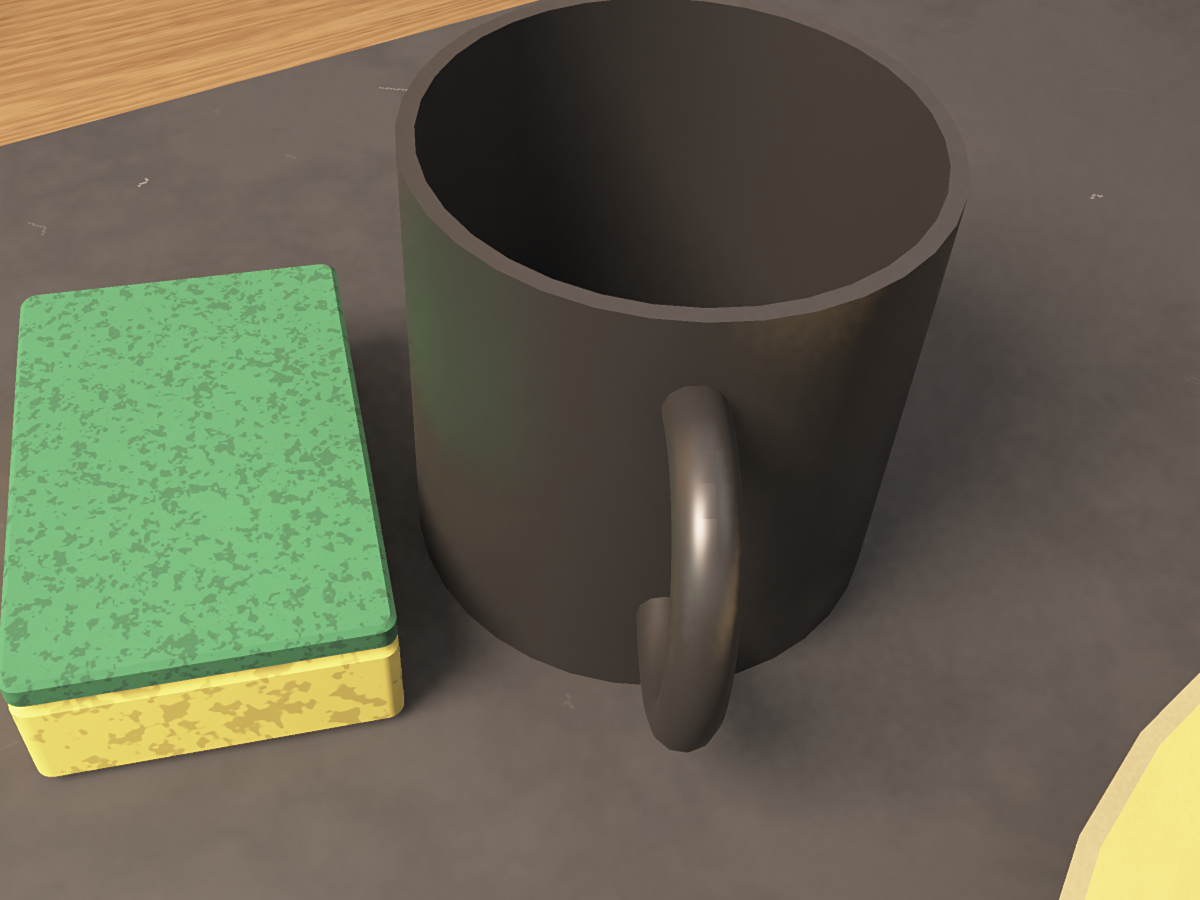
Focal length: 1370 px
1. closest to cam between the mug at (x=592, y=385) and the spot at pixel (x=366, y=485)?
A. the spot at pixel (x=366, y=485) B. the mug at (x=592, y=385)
B. the mug at (x=592, y=385)
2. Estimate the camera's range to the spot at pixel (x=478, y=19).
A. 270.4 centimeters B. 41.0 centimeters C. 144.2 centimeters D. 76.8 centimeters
B. 41.0 centimeters
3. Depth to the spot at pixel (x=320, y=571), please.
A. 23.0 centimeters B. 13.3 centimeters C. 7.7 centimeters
A. 23.0 centimeters
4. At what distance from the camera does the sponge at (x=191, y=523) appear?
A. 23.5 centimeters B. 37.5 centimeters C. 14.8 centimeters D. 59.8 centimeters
A. 23.5 centimeters
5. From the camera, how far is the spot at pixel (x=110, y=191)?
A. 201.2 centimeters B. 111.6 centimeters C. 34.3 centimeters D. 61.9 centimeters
C. 34.3 centimeters
